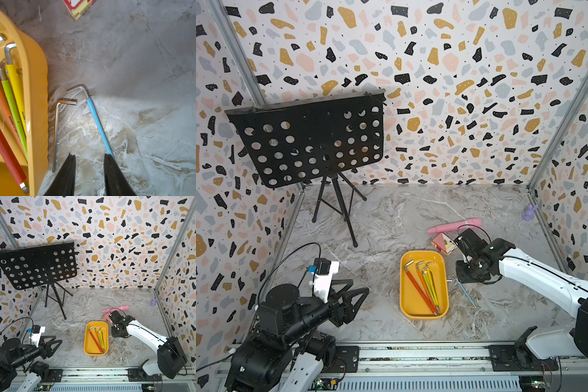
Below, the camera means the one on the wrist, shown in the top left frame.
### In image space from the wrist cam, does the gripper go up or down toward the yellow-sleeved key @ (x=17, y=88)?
up

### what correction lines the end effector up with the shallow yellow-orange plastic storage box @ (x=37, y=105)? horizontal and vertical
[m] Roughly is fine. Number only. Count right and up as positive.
[-0.06, +0.03]

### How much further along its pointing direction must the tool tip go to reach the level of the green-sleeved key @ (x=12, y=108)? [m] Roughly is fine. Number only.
0.08

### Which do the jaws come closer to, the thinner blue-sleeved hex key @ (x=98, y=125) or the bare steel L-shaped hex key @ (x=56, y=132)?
thinner blue-sleeved hex key

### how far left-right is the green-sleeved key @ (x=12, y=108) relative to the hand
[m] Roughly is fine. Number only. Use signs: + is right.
-0.12

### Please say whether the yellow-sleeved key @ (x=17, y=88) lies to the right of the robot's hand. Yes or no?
No.

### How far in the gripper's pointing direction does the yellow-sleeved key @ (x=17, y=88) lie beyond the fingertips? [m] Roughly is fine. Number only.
0.08

